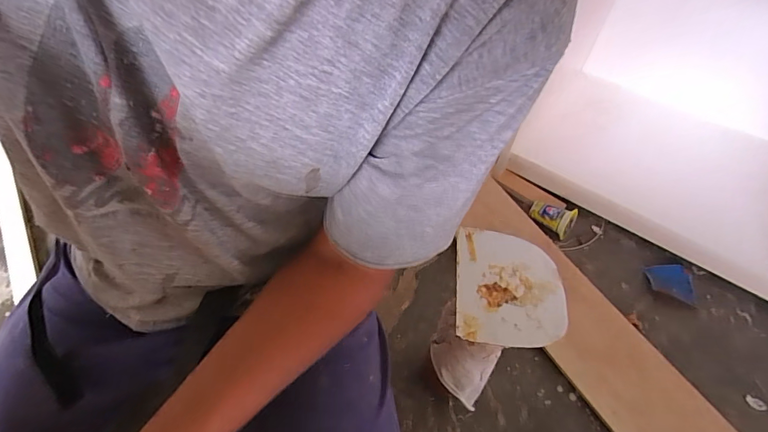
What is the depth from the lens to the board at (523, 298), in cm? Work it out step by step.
Edges: (509, 234), (509, 347)
Physical span parallel to the image plane ~ 12.4 cm
Apparent span = 347 - 234 = 113 px
Focal length ~ 390 px
Distance from the camera = focal length * physical span / apparent span = 390 * 12.4 / 113 = 42.8 cm
